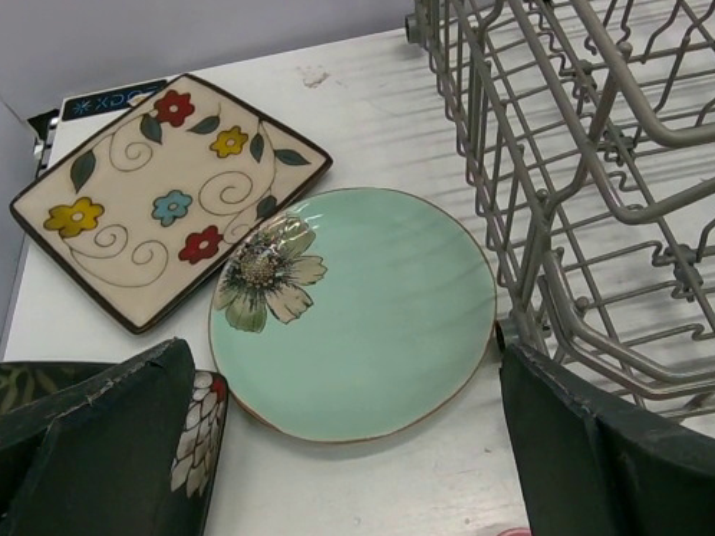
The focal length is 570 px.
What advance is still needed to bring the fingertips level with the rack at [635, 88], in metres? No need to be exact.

0.07 m

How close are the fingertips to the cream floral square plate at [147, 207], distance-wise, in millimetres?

386 mm

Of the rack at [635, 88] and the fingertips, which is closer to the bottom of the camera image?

The fingertips

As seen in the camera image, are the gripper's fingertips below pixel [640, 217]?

Yes

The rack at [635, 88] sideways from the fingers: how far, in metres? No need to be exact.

Right by 0.09 m

